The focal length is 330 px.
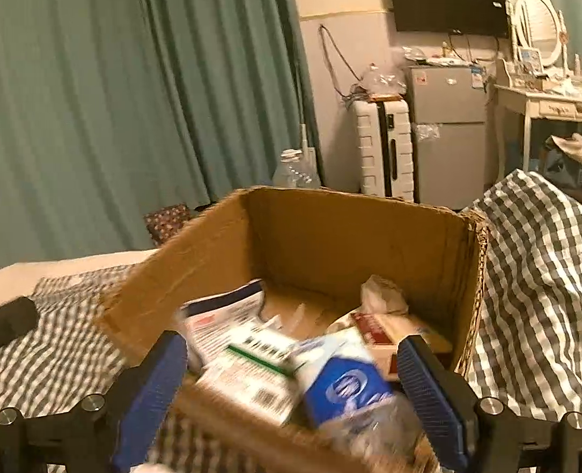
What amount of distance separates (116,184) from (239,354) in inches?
56.59

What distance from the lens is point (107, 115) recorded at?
1.357m

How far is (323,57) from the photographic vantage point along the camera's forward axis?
1.755 metres

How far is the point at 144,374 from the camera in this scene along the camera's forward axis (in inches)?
3.41

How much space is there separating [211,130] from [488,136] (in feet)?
5.765

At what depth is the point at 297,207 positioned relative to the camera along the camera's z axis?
0.365 meters

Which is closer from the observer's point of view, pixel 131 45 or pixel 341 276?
pixel 341 276

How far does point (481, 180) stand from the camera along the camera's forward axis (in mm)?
1593

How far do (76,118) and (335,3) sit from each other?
1.518 meters

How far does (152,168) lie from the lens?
1863mm

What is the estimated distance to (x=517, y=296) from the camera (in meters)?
0.281

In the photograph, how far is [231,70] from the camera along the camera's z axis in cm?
189.1

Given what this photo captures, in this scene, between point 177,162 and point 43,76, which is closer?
point 43,76

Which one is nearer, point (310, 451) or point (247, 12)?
point (310, 451)

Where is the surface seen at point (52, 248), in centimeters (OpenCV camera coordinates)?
(-92.6, 3.5, 104.4)

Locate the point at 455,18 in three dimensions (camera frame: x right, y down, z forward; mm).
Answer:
(938, -1268, 1432)

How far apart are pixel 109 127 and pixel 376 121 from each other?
1300 mm

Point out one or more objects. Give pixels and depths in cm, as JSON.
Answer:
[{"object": "white pouch", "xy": [229, 312], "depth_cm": 31.7}, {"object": "box", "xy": [347, 232], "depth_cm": 34.8}]
